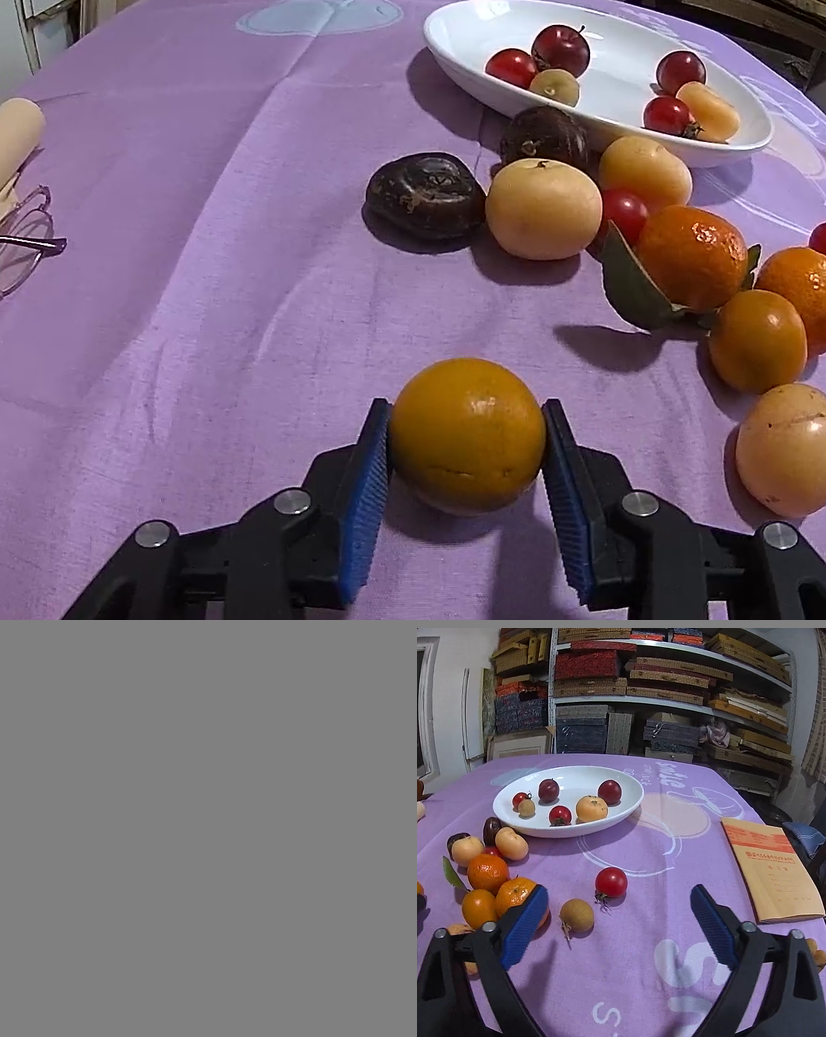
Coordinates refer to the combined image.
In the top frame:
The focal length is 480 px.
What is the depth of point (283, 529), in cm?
6.7
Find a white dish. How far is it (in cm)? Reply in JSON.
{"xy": [465, 28], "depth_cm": 32.5}
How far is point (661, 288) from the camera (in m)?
0.166
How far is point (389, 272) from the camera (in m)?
0.176
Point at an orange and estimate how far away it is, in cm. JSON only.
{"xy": [465, 434], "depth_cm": 9.7}
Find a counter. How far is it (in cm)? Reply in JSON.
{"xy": [193, 148], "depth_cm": 21.9}
